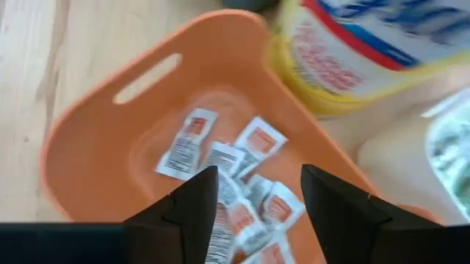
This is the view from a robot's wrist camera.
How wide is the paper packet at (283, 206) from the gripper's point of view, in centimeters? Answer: Measured across, the paper packet at (283, 206) comes to 3 centimeters.
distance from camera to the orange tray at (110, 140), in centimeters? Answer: In camera coordinates, the orange tray at (110, 140) has a depth of 16 centimeters.
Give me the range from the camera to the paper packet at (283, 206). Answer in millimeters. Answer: The paper packet at (283, 206) has a depth from the camera of 195 millimeters.
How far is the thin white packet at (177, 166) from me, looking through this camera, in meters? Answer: The thin white packet at (177, 166) sits 0.18 meters from the camera.
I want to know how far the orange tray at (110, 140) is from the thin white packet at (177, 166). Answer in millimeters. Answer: The vector from the orange tray at (110, 140) to the thin white packet at (177, 166) has a length of 51 millimeters.
